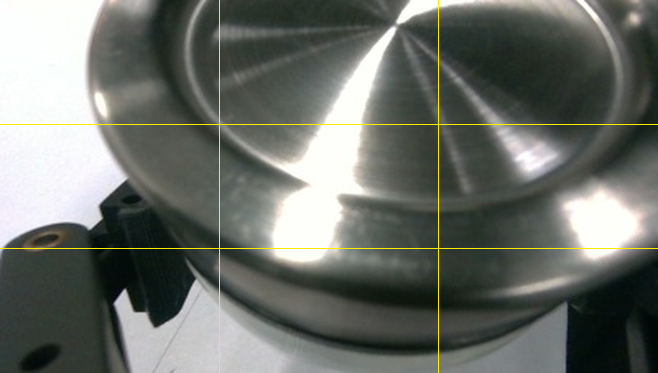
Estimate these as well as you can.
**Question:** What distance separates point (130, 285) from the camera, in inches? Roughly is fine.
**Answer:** 3 inches.

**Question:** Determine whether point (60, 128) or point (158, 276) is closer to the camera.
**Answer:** Point (158, 276).

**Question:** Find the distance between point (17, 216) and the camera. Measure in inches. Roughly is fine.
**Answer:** 8 inches.

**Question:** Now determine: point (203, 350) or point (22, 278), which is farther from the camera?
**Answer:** Point (203, 350).

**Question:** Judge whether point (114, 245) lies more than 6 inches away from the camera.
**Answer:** No.

